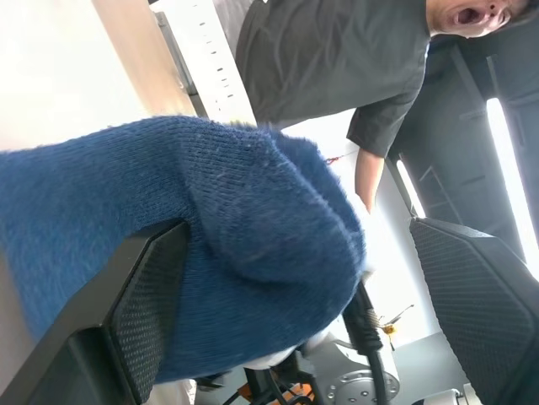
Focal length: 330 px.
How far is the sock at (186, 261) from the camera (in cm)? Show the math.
Actual size ~ 7.8 cm
Endpoints: (154, 118), (212, 373)
Size in pixels = sqrt((212 - 154)**2 + (373 - 118)**2) = 262 px
Distance from the camera = focal length * actual size / size in pixels = 330 * 7.8 / 262 = 9.8 cm
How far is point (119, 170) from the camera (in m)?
0.097
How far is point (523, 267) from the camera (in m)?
0.066
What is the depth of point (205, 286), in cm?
9.7
